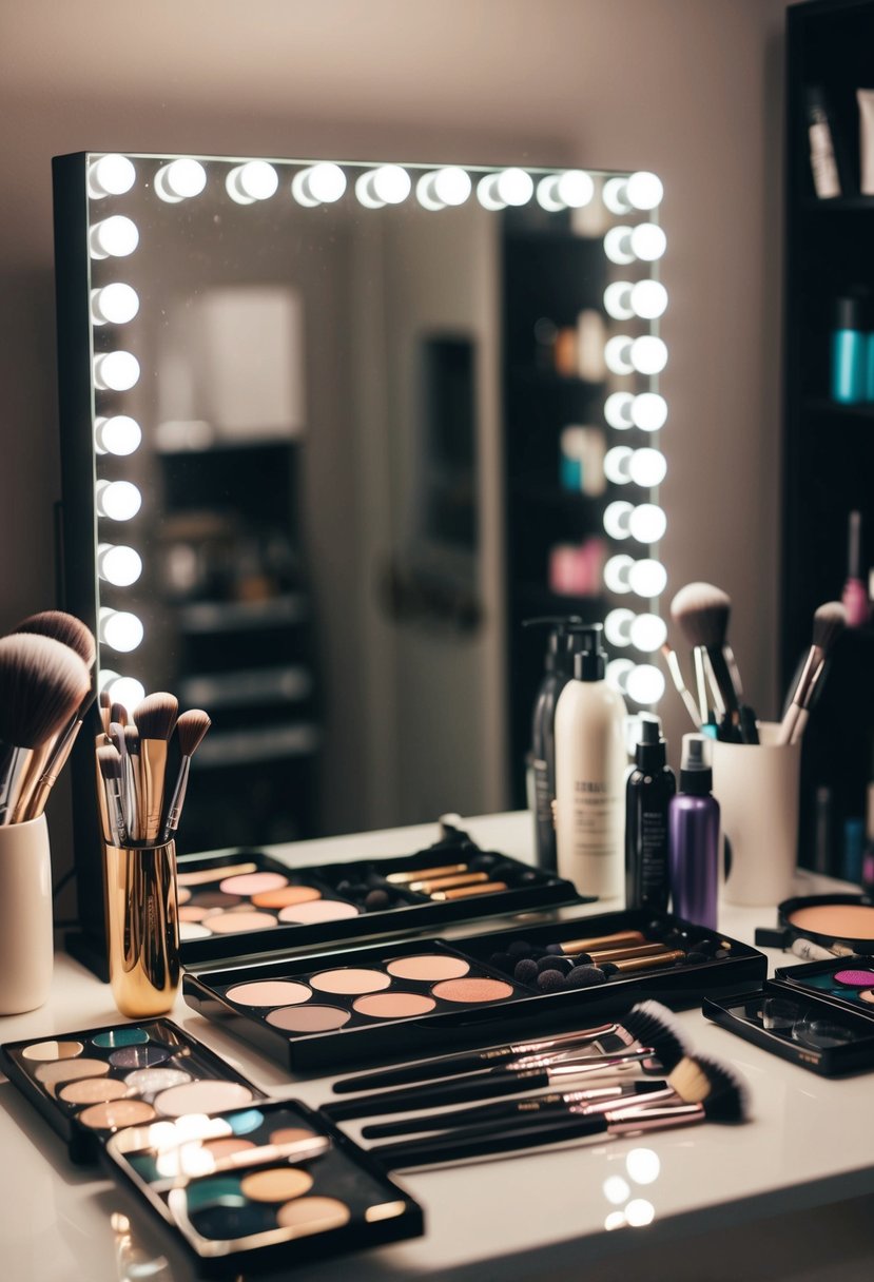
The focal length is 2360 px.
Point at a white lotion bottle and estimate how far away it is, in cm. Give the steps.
Location: (590, 772)
Edges: (588, 626), (594, 892)
Apparent span = √((594 − 588)² + (892 − 626)²) = 266 px
Actual span ≈ 16.8 cm
Distance = focal length × actual span / apparent span = 2360 × 16.8 / 266 = 149.1 cm
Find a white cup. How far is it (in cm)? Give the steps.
Location: (759, 815)
Edges: (759, 723), (761, 907)
Apparent span = √((761 − 759)² + (907 − 723)²) = 184 px
Actual span ≈ 11.6 cm
Distance = focal length × actual span / apparent span = 2360 × 11.6 / 184 = 148.8 cm
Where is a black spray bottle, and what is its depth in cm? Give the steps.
Location: (546, 730)
Edges: (541, 866), (557, 617)
Apparent span = √((557 − 541)² + (866 − 617)²) = 250 px
Actual span ≈ 16.1 cm
Distance = focal length × actual span / apparent span = 2360 × 16.1 / 250 = 152.0 cm
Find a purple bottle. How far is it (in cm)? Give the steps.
Location: (694, 837)
Edges: (694, 735), (696, 925)
Apparent span = √((696 − 694)² + (925 − 735)²) = 190 px
Actual span ≈ 11.4 cm
Distance = focal length × actual span / apparent span = 2360 × 11.4 / 190 = 141.6 cm
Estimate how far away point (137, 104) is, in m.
1.48
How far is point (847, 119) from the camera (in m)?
1.72
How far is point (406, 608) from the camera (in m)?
1.71
